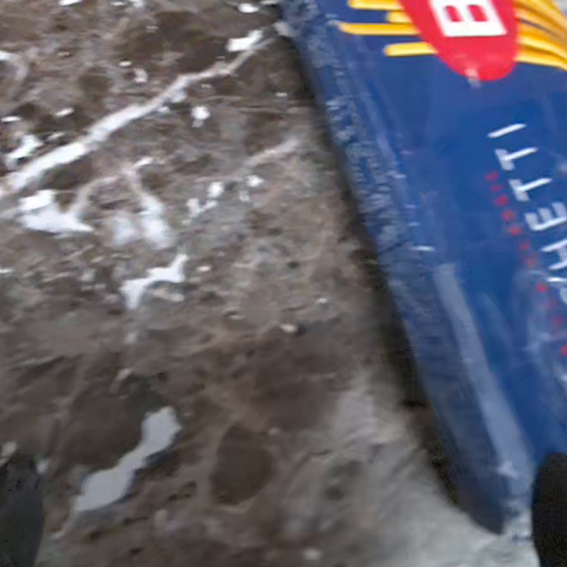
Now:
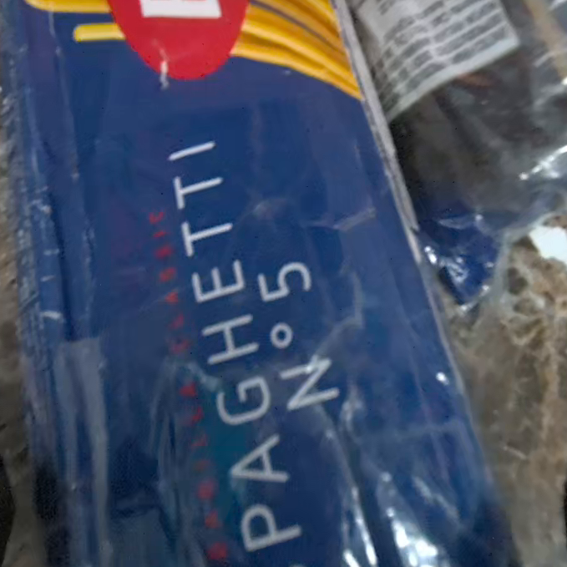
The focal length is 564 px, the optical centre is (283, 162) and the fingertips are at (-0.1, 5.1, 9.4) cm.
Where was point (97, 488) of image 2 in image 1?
[481, 359]
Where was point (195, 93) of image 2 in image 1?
[498, 89]
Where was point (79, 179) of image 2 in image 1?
[414, 155]
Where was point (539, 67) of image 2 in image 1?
out of view
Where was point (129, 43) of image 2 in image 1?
[440, 56]
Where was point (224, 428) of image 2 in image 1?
out of view
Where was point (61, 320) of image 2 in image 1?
[432, 251]
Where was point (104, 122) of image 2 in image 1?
[431, 114]
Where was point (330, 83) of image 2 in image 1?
out of view
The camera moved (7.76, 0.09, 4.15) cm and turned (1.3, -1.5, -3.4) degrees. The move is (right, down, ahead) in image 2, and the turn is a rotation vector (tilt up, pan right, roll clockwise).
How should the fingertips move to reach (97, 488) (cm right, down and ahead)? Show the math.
Same point in image 1: (481, 359)
Lens distortion: small
With the camera's turn undone = (481, 359) rotated by (-1.3, 1.5, 3.4) degrees = (487, 387)
Shift in x = 487 - 97 = 390 px
Pixels from centre = 487 - 283 = 204 px
Depth = (focal length * move right - pixels from centre * move ahead) / shift = (564 * 7.76 - 204 * 4.15) / 390 = (4376.64 - 846.6) / 390 = 3530.04 / 390 = 9.1 cm
Right of the camera ≈ -3.0 cm
Down from the camera ≈ 4.9 cm
From the fingertips = (right, down, depth) - fingertips = (-3.0, 4.9, 9.1) - (-0.1, 5.1, 9.4) = (-2.9, -0.2, -0.3) cm
Between the fingers? maybe
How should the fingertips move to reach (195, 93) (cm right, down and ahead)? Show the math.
Same point in image 1: (498, 89)
Lens distortion: small
With the camera's turn undone = (498, 89) rotated by (-1.3, 1.5, 3.4) degrees = (518, 115)
Shift in x = 518 - 195 = 323 px
Pixels from centre = 518 - 283 = 235 px
Depth = (focal length * move right - pixels from centre * move ahead) / shift = (564 * 7.76 - 235 * 4.15) / 323 = (4376.64 - 975.25) / 323 = 3401.39 / 323 = 10.5 cm
Right of the camera = (x - centre x) * depth / focal length = (195 - 283) * 10.5 / 564 = -1.6 cm
Down from the camera = (y - centre y) * depth / focal length = (93 - 162) * 10.5 / 564 = -1.3 cm
From the fingertips = (right, down, depth) - fingertips = (-1.6, -1.3, 10.5) - (-0.1, 5.1, 9.4) = (-1.5, -6.4, 1.1) cm
Between the fingers? no
